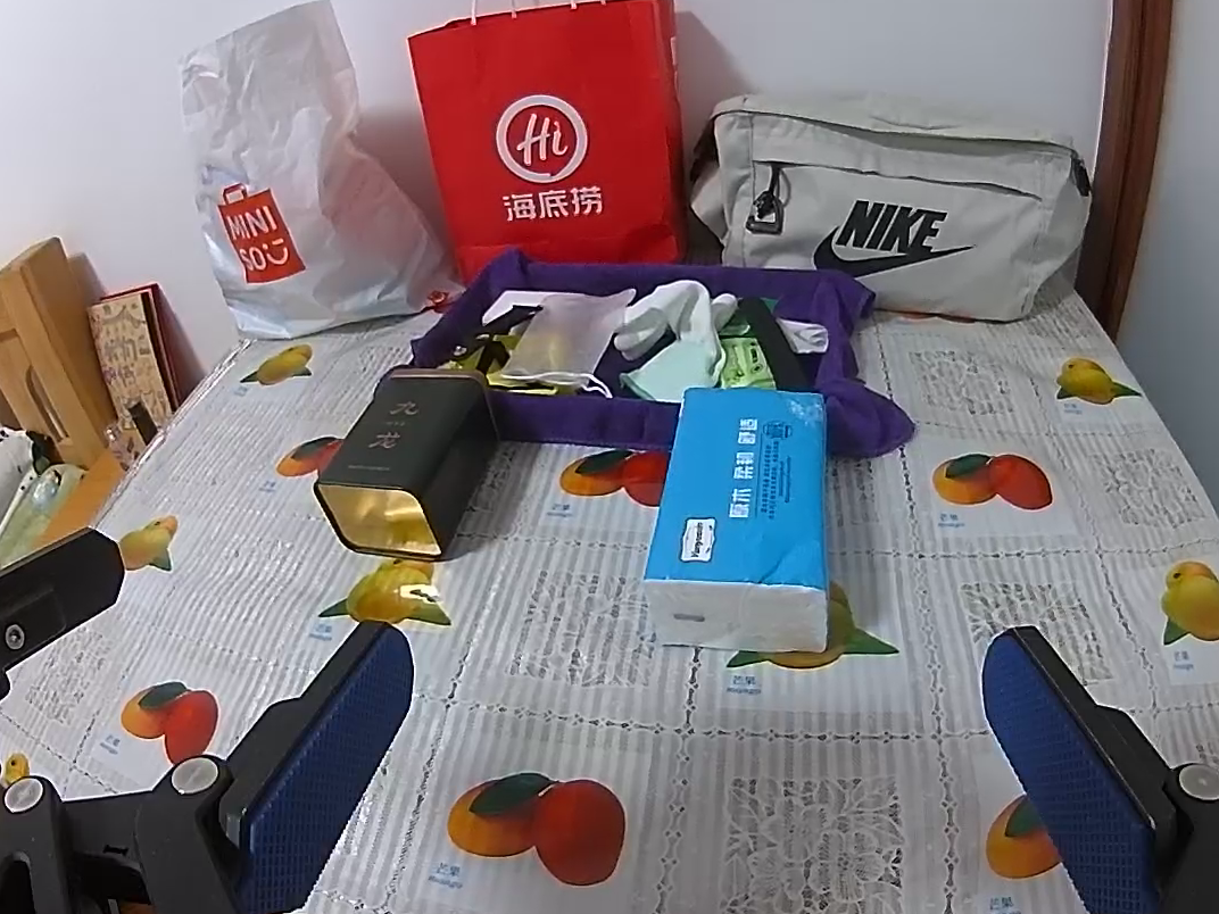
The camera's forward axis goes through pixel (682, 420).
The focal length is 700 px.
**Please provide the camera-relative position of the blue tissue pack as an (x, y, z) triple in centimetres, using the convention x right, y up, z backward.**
1.8, -6.6, -32.2

